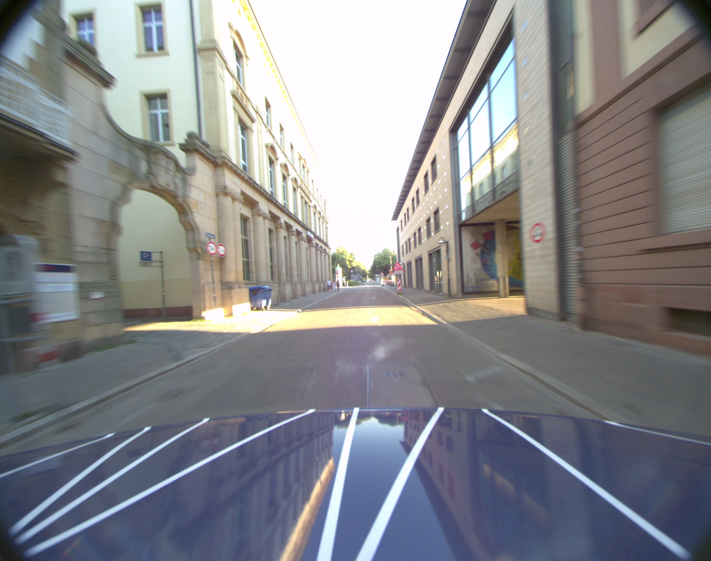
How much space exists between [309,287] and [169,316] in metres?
14.6

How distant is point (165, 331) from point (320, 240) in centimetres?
2549

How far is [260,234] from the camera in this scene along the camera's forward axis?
15.1 m

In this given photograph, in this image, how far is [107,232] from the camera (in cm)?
660

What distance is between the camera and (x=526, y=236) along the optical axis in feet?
24.8

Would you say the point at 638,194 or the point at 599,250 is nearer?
the point at 638,194

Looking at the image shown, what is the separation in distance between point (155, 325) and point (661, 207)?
15.3 metres

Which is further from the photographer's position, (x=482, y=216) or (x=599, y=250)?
(x=482, y=216)

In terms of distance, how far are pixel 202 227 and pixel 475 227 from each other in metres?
13.6

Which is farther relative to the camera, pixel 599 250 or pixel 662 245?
pixel 599 250

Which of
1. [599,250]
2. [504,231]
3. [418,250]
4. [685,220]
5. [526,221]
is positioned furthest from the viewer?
[418,250]

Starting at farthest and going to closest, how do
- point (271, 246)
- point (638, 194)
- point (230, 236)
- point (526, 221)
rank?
point (271, 246), point (230, 236), point (526, 221), point (638, 194)

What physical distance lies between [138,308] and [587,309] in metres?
16.4

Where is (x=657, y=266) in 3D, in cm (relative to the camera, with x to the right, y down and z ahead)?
(502, -28, 417)

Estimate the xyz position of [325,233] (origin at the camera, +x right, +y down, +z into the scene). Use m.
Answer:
(-4.87, -7.71, 38.95)

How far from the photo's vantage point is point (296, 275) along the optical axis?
21.9 metres

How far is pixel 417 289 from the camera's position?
1037 inches

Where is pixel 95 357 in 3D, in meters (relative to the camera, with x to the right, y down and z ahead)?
(-6.28, 1.79, 5.99)

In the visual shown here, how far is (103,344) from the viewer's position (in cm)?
628

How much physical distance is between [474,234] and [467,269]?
1.98 m

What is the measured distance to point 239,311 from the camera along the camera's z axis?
39.1 feet

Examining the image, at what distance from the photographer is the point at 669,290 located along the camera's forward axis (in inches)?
159

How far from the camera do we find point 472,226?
13.9m
